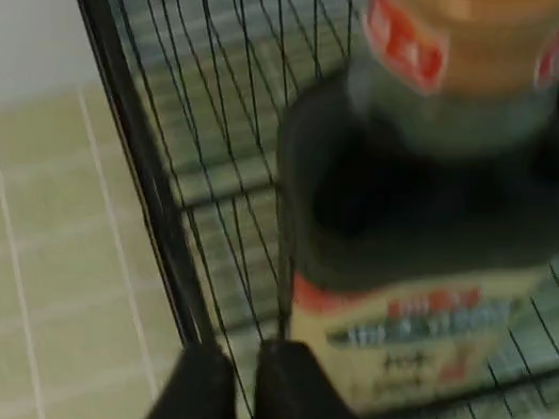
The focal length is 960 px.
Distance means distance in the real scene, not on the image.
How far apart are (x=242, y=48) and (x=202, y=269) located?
12.1cm

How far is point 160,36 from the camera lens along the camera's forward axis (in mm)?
455

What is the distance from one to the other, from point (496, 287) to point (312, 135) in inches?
2.35

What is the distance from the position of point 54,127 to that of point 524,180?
1.064ft

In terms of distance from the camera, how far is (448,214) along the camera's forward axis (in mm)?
195

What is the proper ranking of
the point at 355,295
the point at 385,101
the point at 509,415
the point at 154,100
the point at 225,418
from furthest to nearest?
the point at 154,100 > the point at 509,415 > the point at 355,295 > the point at 385,101 > the point at 225,418

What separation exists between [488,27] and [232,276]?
0.289 metres

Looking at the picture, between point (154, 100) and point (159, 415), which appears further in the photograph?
point (154, 100)

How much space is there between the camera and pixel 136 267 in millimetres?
434

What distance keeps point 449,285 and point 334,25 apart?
0.963 feet

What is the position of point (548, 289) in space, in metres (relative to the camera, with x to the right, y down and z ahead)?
(0.115, 0.034, 0.421)

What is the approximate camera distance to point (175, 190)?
44.6 centimetres

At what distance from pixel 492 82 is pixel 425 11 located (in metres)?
0.019

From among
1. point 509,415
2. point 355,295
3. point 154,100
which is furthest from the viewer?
point 154,100

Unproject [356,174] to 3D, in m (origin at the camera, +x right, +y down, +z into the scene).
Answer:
(0.015, -0.007, 0.192)

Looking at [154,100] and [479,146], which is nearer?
[479,146]

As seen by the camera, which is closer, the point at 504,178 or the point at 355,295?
the point at 504,178

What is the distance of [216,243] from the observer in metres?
0.436

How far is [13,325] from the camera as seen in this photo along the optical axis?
42.4 cm

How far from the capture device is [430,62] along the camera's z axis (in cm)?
16.2

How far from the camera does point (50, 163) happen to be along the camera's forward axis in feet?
1.516

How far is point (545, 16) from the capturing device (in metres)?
0.150

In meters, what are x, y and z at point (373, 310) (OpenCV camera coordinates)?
(0.022, 0.024, 0.230)
